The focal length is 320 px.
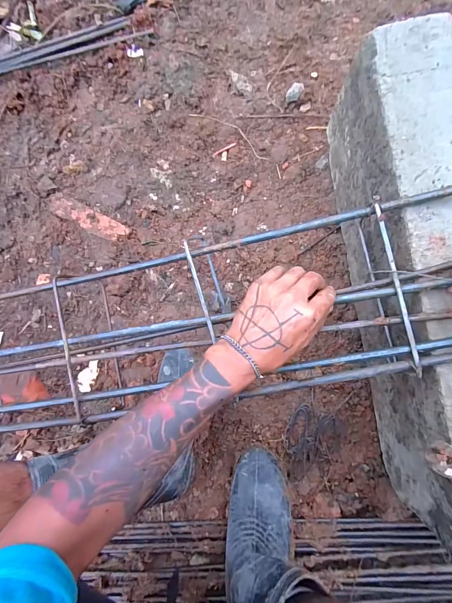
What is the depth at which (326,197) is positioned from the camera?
57.4cm

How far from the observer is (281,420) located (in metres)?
0.55

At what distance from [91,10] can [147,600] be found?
109.6 centimetres

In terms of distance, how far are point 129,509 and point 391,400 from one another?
362mm

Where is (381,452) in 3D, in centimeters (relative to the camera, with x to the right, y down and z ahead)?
(25.2, 24.5, 51.7)

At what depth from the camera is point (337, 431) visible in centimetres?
54.1

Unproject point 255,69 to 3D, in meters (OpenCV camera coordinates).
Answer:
(0.058, -0.453, 0.622)

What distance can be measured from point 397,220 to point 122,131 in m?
0.54

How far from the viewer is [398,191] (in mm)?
355

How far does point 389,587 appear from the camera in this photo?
18.52 inches

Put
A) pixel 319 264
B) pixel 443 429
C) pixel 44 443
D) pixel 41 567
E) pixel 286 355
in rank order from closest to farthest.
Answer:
pixel 41 567, pixel 286 355, pixel 443 429, pixel 319 264, pixel 44 443

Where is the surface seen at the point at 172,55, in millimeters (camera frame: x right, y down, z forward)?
(-105, -478, 621)

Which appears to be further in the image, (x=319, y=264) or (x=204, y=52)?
(x=204, y=52)

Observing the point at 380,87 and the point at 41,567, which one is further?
the point at 380,87

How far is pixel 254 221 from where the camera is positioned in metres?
0.59

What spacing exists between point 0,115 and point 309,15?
2.213 feet

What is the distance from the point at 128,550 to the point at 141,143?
2.433ft

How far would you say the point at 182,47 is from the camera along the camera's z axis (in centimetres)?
62.3

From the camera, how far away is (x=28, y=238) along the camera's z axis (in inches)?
25.84

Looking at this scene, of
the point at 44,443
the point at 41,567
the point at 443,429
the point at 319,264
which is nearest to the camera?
the point at 41,567

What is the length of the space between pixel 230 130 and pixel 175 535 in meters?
0.74

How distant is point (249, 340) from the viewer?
0.986 ft

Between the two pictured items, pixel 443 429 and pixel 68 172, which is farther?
pixel 68 172
